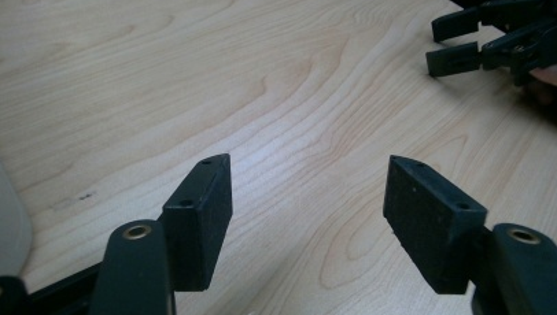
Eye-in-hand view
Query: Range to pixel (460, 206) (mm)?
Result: 71 mm
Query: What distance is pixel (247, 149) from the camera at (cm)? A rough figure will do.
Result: 18 cm
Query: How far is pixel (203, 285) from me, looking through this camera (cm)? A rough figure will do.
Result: 8 cm
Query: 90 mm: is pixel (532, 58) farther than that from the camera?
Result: yes
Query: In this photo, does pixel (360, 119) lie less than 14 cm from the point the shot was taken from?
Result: no
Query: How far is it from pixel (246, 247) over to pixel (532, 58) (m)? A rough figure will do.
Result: 0.25 m
